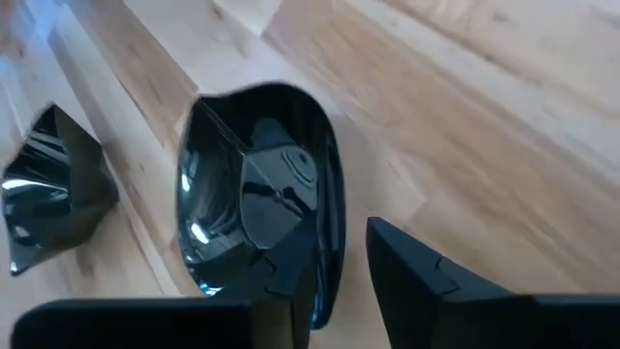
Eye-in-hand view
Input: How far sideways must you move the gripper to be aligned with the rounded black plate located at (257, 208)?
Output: Left 37 mm
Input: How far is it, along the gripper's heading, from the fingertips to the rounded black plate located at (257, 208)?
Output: 31 mm
